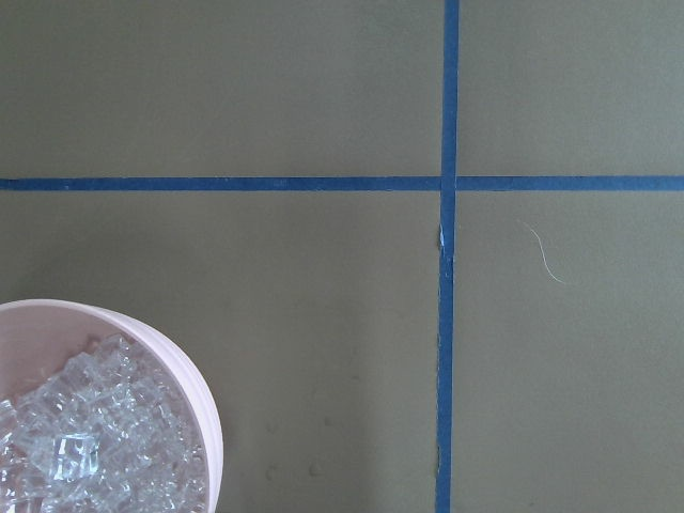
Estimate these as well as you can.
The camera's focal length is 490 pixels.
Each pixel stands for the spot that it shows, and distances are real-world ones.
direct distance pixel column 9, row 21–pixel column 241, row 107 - 20.5 cm.
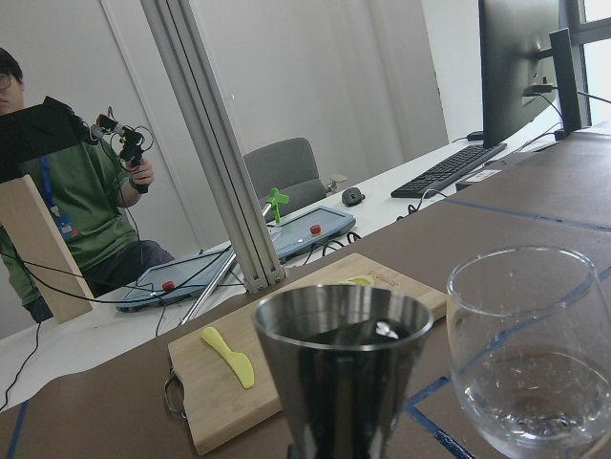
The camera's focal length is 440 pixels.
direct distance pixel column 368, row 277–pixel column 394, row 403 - 47.5 cm.
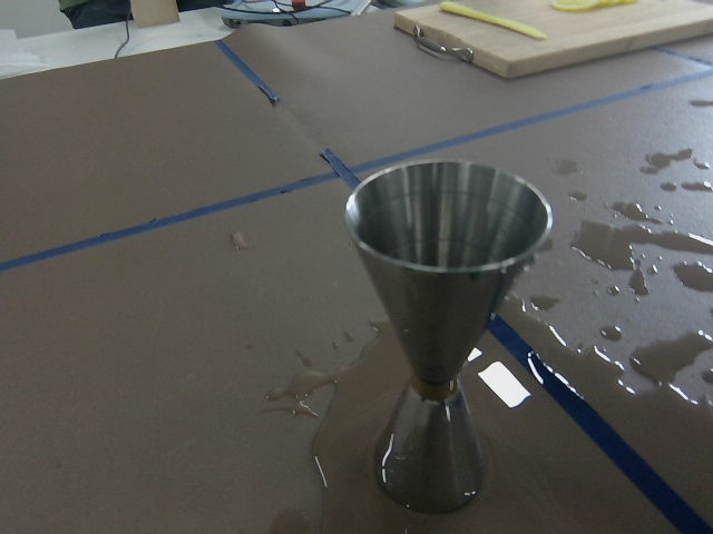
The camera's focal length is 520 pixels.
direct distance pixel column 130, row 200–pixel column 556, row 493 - 31.5 cm.
